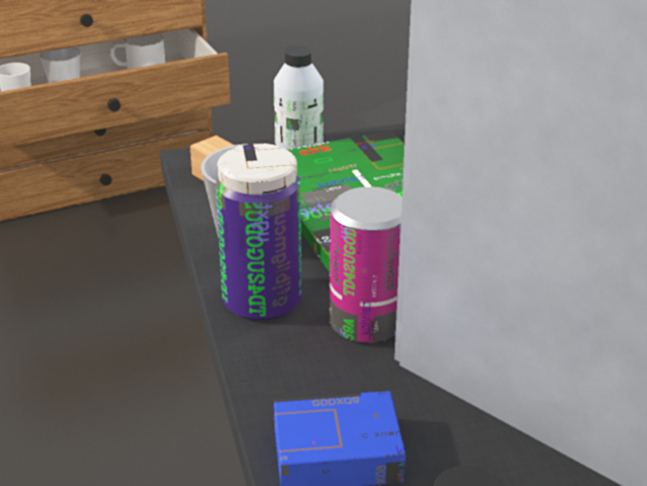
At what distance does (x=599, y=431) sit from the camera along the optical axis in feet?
2.608

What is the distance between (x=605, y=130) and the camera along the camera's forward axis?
0.687 metres

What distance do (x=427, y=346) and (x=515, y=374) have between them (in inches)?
3.34

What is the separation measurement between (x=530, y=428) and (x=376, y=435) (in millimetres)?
126

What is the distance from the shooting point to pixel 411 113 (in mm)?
799

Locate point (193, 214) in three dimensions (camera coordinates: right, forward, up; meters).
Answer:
(-0.132, 1.124, 0.029)

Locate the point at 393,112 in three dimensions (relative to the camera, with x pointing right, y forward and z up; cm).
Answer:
(18.7, 292.5, 34.7)

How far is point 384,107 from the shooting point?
2.951 m

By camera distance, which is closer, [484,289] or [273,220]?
[484,289]

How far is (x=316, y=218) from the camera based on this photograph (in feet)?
3.558

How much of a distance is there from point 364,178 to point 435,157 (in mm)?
358

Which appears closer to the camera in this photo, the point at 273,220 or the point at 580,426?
the point at 580,426

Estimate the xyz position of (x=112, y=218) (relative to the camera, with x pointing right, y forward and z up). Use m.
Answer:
(-0.470, 2.470, 0.055)

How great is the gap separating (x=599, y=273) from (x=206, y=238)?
46.2 centimetres

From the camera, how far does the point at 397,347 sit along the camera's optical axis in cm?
91.7

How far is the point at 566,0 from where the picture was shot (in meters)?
0.668

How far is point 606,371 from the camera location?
76.7 cm

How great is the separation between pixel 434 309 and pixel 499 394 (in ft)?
0.273

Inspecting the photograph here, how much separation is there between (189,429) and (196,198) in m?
0.829

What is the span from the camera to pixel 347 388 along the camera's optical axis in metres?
0.895
